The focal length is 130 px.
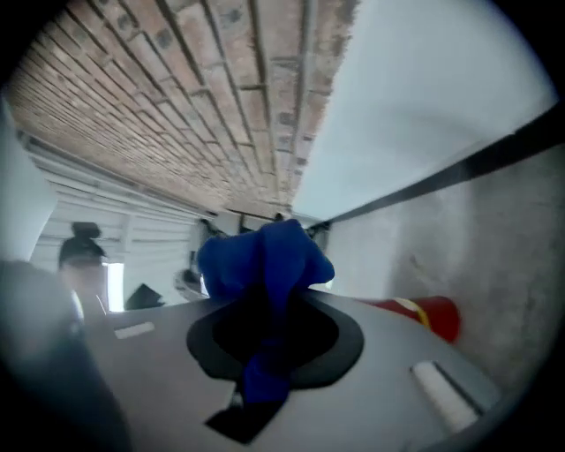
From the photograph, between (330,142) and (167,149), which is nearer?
(330,142)

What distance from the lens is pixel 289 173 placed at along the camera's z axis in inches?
19.51

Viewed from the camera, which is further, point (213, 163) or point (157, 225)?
point (157, 225)

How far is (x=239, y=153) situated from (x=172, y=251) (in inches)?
131.54

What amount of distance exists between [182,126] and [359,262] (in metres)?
0.838

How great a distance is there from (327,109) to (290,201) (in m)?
0.717

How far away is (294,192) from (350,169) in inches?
15.19

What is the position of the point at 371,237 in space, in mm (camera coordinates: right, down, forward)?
(392, 68, 506)

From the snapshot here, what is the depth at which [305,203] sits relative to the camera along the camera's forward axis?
77.4 centimetres

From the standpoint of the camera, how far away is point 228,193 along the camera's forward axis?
41.07 inches

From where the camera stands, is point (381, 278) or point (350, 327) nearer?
point (350, 327)

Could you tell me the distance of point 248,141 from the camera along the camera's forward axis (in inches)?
13.52

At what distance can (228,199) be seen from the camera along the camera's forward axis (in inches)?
50.01

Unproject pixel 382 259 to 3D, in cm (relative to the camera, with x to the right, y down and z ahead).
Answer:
(37.3, 13.8, 40.5)

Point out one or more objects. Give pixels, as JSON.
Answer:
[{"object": "extinguisher", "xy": [426, 312]}, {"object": "cloth", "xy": [264, 260]}]

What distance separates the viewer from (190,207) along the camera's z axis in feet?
8.197

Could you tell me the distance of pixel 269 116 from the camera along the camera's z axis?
0.242 metres

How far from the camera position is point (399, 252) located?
1.098 ft
